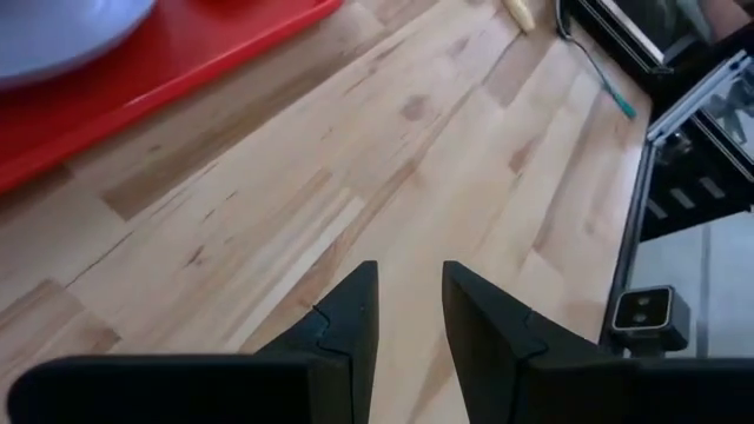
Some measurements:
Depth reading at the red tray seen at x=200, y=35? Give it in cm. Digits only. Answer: 26.1
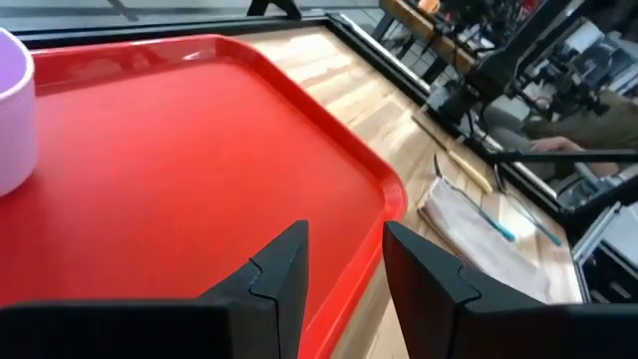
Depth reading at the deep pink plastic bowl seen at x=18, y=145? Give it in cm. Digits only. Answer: 19.4
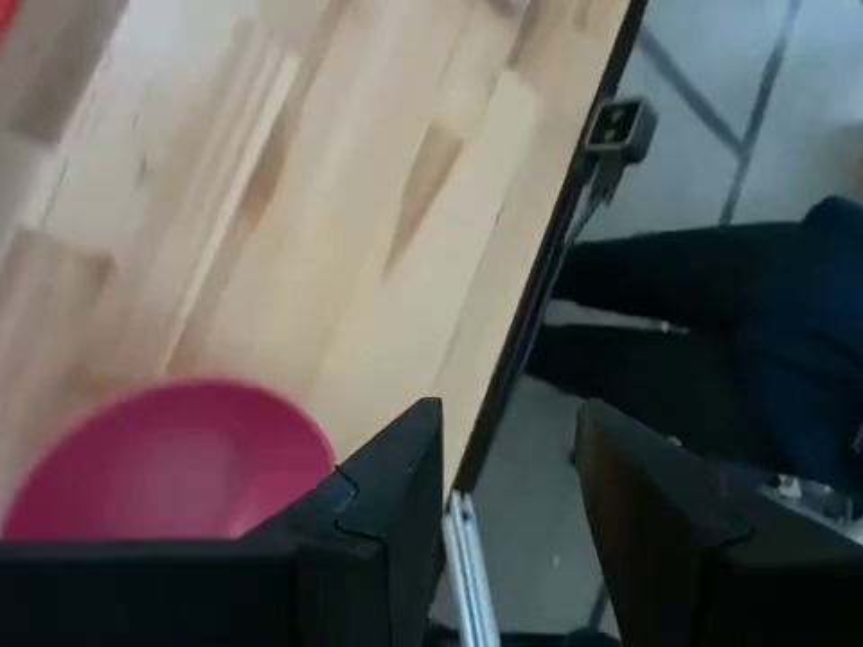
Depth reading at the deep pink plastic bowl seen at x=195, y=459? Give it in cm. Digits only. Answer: 33.1
